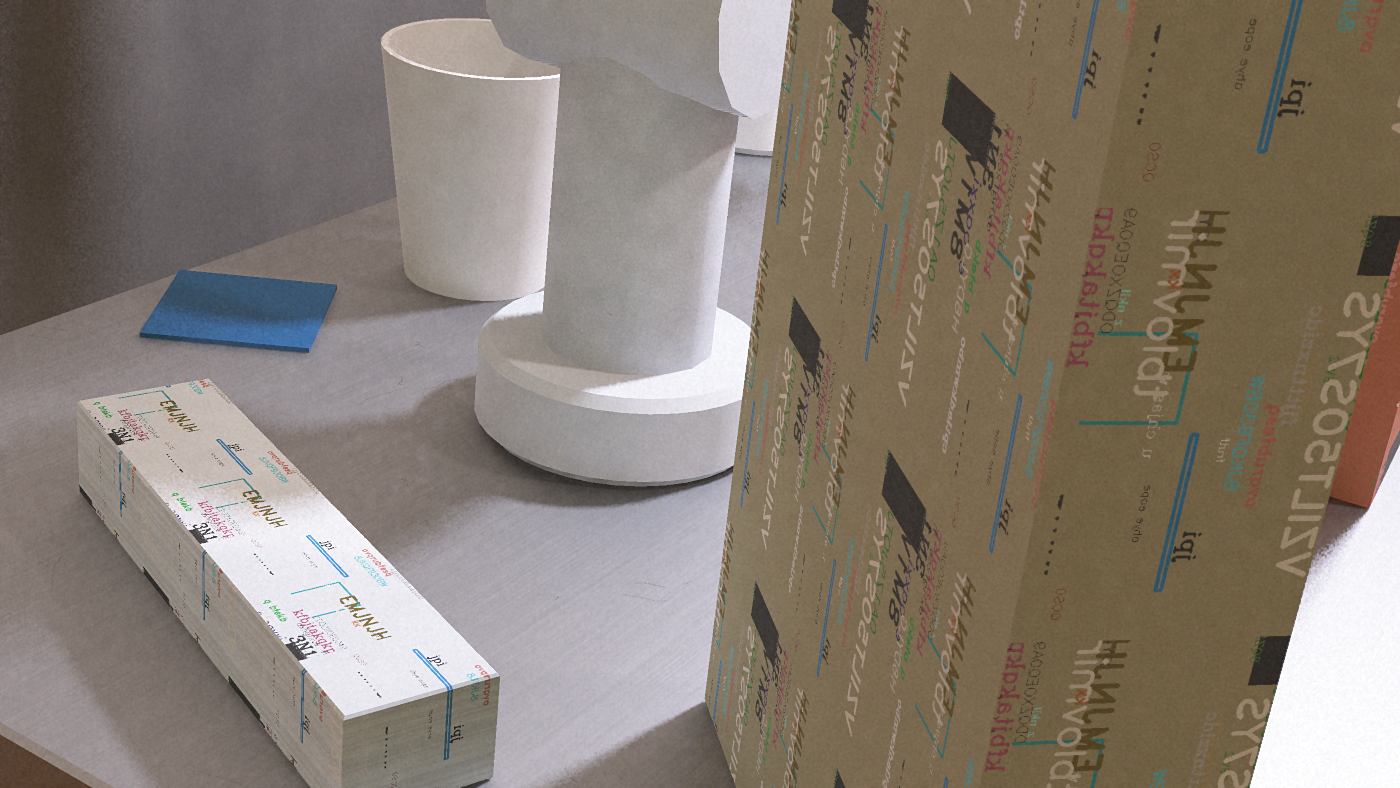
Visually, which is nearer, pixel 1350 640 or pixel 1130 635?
pixel 1130 635

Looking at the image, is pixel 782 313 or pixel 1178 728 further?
pixel 782 313

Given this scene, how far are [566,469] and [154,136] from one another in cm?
64.9

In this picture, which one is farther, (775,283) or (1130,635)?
(775,283)

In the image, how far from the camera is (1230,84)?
31.2 centimetres

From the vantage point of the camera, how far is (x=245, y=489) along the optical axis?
0.601 m

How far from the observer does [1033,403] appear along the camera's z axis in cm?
34.2

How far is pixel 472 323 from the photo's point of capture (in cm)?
81.8

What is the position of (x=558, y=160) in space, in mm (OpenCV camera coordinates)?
(-50, -83, 694)

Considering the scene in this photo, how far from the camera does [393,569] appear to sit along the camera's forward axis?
0.568 meters

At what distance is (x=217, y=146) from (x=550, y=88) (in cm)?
56.0

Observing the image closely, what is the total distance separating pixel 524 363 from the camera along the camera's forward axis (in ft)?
2.312

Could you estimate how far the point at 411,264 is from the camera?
847 mm

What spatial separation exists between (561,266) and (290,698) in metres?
0.223

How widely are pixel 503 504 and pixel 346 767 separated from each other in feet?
0.606

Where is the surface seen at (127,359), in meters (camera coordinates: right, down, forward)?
(-0.220, -0.013, 0.754)

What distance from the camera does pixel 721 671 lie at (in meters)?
0.565

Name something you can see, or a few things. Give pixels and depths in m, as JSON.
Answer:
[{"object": "cup", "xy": [470, 158], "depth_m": 0.804}, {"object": "box", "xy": [287, 595], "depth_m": 0.550}]
